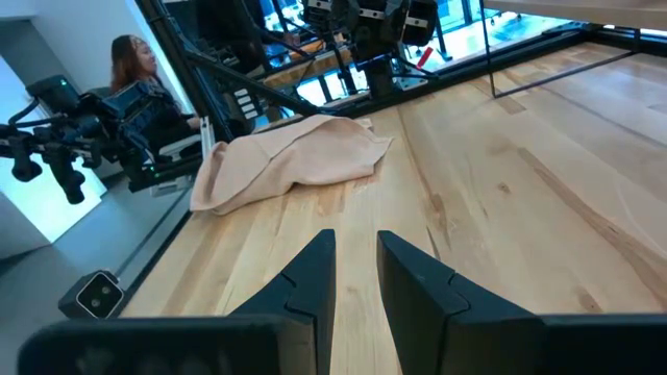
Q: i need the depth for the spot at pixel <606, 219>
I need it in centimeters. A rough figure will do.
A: It's roughly 27 centimeters from the lens.
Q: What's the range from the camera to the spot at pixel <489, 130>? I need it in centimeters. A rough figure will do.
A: Roughly 46 centimeters.
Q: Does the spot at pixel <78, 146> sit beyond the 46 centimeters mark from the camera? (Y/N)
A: Y
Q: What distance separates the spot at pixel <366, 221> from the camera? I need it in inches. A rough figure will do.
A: Depth: 15 inches.
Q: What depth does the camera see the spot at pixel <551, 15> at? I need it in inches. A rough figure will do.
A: About 13 inches.
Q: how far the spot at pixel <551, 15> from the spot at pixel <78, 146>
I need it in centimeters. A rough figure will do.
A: Roughly 89 centimeters.
